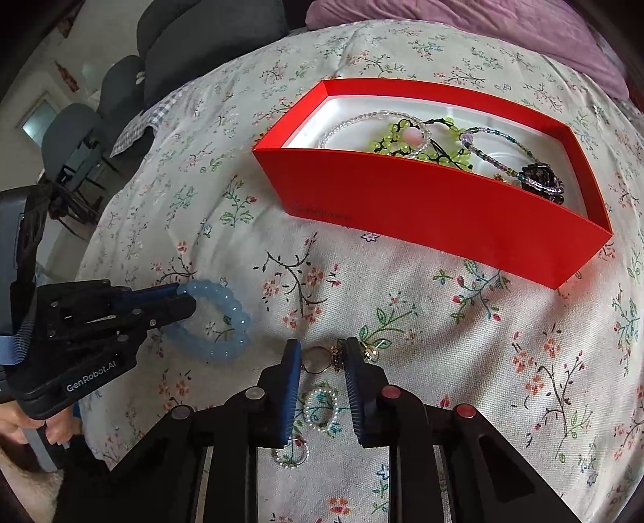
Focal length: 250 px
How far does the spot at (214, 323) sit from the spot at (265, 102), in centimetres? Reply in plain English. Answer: The Euclidean distance from the spot at (265, 102) to the spot at (214, 323) measures 26.4 cm.
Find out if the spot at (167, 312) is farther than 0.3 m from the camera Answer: nope
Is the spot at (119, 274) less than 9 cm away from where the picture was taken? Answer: nope
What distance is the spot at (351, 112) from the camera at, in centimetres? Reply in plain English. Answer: The camera is separated from the spot at (351, 112) by 13.7 cm.
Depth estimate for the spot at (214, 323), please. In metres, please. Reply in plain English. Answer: The distance between the lens and the spot at (214, 323) is 0.145 m.
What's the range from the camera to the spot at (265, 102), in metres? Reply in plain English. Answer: The range from the camera to the spot at (265, 102) is 0.240 m.
